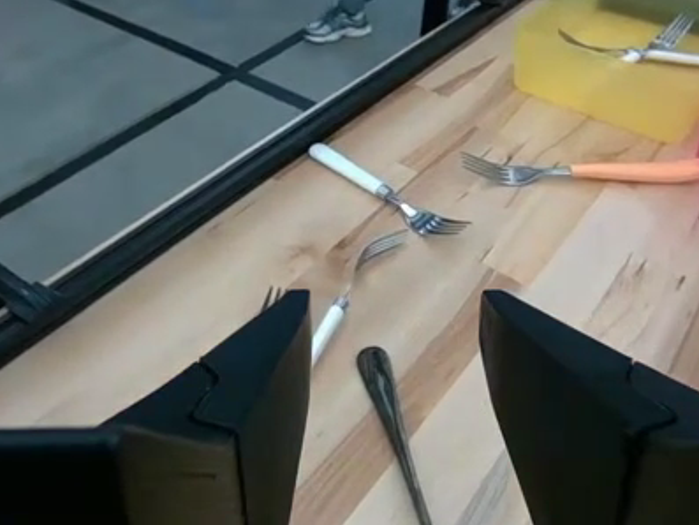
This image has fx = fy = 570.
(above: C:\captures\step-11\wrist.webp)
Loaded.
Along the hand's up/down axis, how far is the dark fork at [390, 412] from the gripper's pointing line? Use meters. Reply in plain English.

The dark fork at [390, 412] is 0.162 meters down.

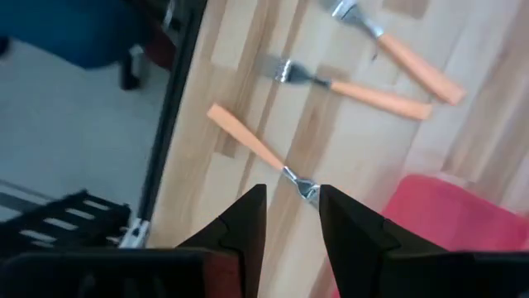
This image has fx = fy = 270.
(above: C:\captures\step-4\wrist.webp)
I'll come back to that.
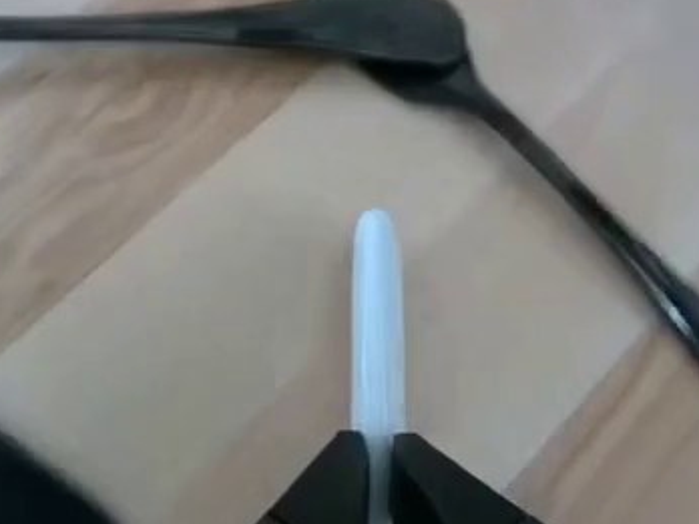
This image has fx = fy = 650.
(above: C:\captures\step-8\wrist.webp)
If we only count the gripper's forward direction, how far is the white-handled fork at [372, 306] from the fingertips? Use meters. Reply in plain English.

The white-handled fork at [372, 306] is 0.025 meters ahead.

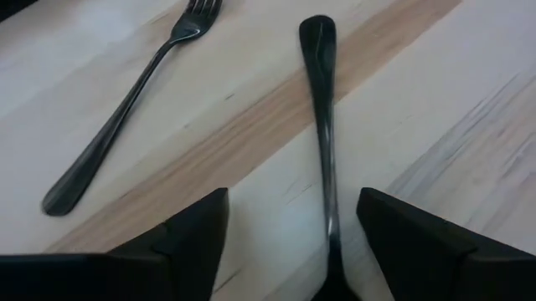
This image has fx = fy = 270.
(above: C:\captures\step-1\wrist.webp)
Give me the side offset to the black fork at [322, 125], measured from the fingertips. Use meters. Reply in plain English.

0.010 meters to the right or so.

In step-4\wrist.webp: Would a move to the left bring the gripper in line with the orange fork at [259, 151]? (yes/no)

Yes

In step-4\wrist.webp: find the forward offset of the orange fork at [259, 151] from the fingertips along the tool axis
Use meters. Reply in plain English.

Looks like 0.201 meters.

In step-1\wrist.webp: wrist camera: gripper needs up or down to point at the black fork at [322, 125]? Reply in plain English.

Looks like up.

